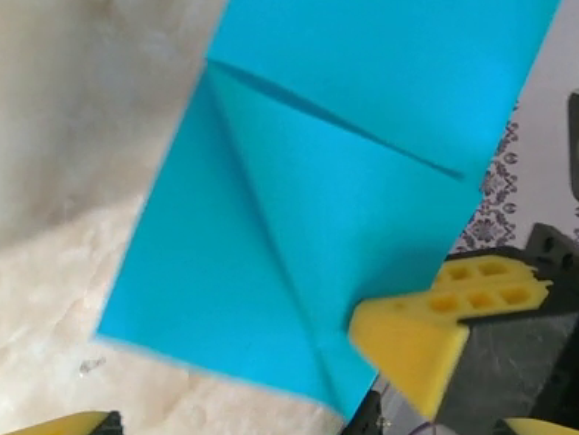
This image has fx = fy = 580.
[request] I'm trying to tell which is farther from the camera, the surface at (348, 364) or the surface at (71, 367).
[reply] the surface at (71, 367)
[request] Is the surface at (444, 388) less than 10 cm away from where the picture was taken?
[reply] no
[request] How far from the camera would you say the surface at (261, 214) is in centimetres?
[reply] 18.2 cm
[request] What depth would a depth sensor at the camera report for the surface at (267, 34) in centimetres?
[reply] 16.5 cm
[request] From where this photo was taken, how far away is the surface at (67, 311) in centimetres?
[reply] 24.0 cm
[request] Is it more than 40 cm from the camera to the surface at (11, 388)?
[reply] no
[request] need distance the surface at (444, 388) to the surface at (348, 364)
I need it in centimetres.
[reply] 3.8 cm
